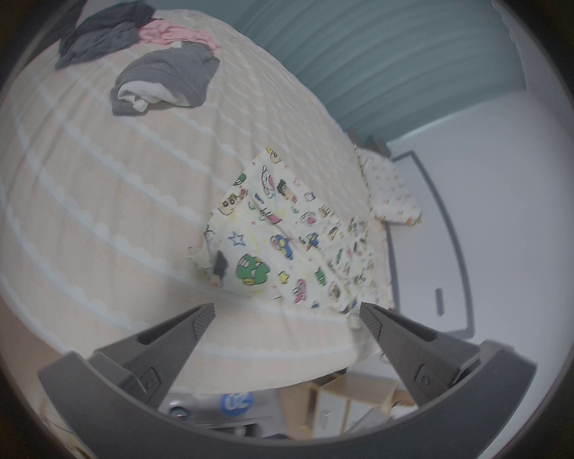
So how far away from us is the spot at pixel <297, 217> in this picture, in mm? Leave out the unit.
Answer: 352
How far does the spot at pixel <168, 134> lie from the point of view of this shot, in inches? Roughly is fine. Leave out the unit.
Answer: 7
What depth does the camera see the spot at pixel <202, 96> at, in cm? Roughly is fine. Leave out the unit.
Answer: 23
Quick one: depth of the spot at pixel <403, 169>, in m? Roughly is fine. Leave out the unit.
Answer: 1.09
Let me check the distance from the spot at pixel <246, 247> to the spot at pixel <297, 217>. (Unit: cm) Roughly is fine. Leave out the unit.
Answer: 16
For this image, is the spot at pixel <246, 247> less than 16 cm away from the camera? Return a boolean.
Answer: False
